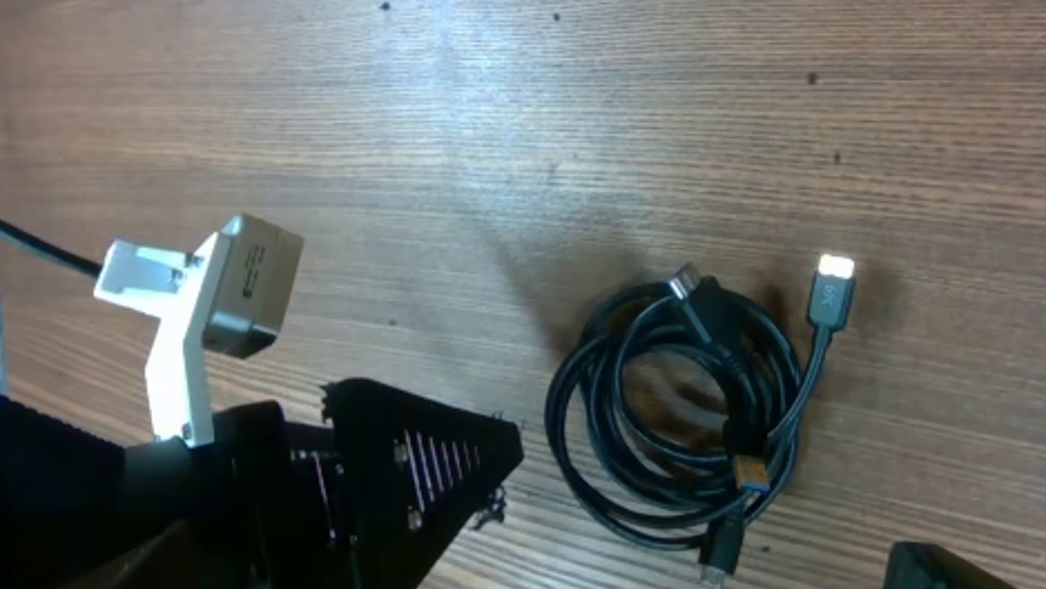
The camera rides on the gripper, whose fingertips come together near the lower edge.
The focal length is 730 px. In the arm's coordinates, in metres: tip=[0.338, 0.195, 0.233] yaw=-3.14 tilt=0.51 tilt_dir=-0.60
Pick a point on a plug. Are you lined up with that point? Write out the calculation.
Plug: at (833, 286)
Going straight down, the gripper lands at: (790, 319)
Offset right in the picture: about 0.018 m
Offset up in the picture: about 0.018 m
Picture right, in the arm's axes = (cos(yaw), sin(yaw)) = (cos(-3.14), sin(-3.14)) = (-1.000, -0.002)
Picture up, in the arm's axes = (-sin(yaw), cos(yaw)) = (0.002, -1.000)
Move = offset right * picture right + offset up * picture up = 0.018 * (-1.000, -0.002) + 0.018 * (0.002, -1.000) = (-0.018, -0.018) m
Target = tip + move = (0.338, 0.195) + (-0.018, -0.018) = (0.320, 0.177) m
Distance to move = sqrt((-0.018)^2 + (-0.018)^2) = 0.025 m
Lined up (within 0.02 m)? 0.025 >= 0.02, so no
